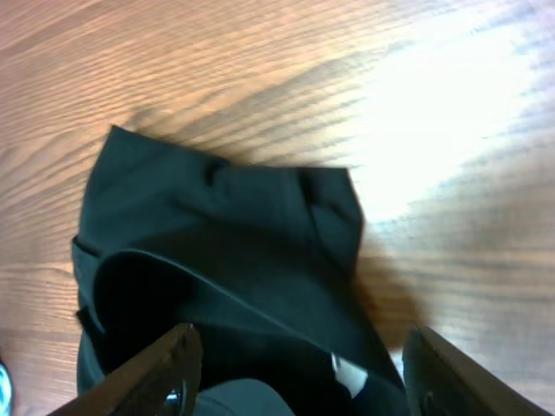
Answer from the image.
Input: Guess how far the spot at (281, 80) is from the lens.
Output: Roughly 0.245 m.
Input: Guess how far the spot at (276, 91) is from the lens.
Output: Roughly 0.247 m.
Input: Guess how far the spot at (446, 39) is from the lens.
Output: Roughly 0.197 m.
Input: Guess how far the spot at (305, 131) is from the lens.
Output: Roughly 0.242 m.
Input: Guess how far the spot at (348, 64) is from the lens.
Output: Roughly 0.223 m.
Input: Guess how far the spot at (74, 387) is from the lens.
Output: Roughly 0.396 m.
